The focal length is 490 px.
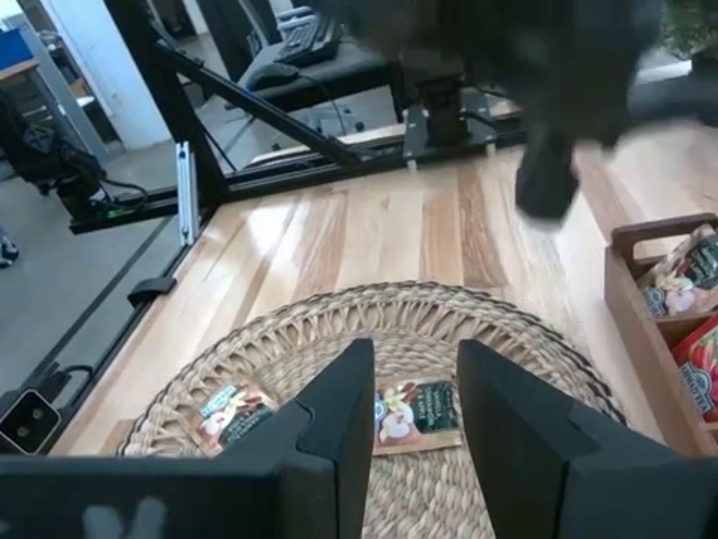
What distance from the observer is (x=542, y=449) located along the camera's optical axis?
0.210ft

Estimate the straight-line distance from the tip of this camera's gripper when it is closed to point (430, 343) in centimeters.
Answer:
29.3

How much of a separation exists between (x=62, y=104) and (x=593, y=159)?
409.6cm

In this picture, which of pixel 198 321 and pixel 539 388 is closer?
pixel 539 388

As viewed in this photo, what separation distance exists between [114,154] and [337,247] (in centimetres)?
420.4

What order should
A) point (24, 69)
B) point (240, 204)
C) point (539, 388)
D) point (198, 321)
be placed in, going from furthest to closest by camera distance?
point (24, 69), point (240, 204), point (198, 321), point (539, 388)

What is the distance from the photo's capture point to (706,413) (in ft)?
0.861

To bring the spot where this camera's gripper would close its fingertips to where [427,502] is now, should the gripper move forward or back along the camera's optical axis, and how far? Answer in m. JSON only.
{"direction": "forward", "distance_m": 0.181}

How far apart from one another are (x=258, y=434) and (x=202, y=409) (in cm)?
36.7

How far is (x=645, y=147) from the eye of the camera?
557 mm

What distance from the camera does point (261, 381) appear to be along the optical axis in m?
0.416

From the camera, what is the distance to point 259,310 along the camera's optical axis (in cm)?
50.5

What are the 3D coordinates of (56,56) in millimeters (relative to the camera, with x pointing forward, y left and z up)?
(3688, 2278, 1604)

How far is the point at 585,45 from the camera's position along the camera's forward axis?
6.89 inches

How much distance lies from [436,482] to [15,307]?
2.983 m

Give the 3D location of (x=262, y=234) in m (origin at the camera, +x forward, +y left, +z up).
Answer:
(0.644, 0.126, 0.046)

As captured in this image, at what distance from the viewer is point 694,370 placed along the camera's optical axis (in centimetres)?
27.9

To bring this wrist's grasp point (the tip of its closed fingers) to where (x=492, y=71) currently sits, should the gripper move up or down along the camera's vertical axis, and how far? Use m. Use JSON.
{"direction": "up", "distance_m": 0.105}

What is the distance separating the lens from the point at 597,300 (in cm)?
38.7

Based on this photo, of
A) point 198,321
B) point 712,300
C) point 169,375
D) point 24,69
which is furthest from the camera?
point 24,69

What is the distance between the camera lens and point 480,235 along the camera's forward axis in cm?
50.5

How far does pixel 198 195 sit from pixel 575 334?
1.870 feet

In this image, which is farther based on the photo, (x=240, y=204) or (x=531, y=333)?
(x=240, y=204)

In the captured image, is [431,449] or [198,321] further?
[198,321]

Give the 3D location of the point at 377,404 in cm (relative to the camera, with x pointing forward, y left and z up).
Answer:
(35.2, -1.4, -9.8)

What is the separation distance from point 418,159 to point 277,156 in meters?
0.255

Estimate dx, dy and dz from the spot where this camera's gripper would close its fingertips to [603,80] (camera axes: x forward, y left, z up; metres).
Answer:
(0.070, -0.078, 0.090)
